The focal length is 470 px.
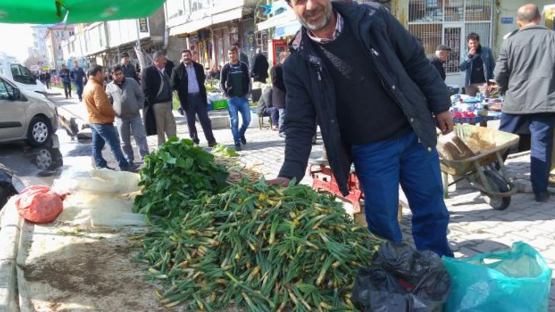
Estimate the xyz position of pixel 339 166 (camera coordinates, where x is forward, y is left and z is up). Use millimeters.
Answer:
(3082, -405, -68)

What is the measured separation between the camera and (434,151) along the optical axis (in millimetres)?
3066

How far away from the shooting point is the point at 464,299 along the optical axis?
2.33m

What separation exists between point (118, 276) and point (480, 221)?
3624 mm

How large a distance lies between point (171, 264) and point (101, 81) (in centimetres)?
564

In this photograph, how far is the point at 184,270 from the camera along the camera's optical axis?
2.61 metres

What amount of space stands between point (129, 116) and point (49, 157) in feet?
10.8

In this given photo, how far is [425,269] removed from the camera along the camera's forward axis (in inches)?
87.7

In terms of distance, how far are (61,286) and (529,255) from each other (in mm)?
2608

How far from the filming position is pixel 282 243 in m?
2.42

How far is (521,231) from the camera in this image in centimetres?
450

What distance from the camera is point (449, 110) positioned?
3055mm

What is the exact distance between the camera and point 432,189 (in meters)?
3.00

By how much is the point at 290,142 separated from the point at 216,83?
1707cm

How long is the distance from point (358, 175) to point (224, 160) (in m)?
1.70

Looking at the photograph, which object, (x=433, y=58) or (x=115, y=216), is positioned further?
(x=433, y=58)

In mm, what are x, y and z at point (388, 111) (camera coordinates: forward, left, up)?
(2945, -692, 277)

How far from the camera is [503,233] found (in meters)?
4.48

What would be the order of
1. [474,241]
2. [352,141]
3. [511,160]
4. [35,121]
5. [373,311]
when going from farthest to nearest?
1. [35,121]
2. [511,160]
3. [474,241]
4. [352,141]
5. [373,311]

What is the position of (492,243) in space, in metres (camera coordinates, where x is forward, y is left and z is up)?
(4.27, -1.94, -0.79)

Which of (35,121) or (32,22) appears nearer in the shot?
(32,22)

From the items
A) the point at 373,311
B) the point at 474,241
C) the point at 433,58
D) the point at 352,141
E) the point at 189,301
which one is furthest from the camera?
the point at 433,58

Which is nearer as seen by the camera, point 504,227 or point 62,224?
point 62,224
